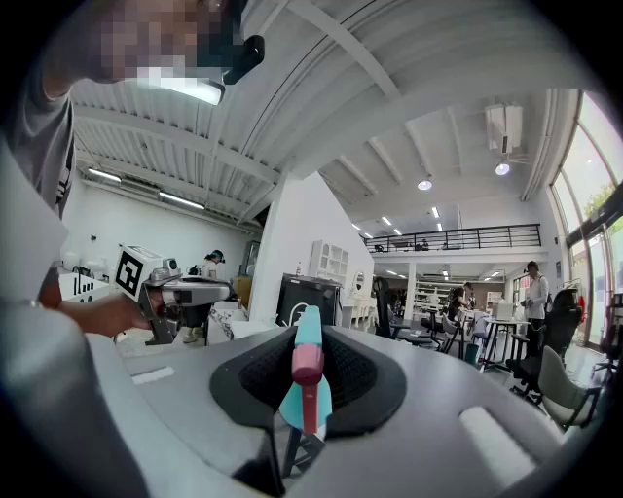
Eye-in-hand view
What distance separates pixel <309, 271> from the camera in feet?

~10.1 feet

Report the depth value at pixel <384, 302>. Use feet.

~3.9 feet

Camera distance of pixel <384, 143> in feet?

~14.1 feet

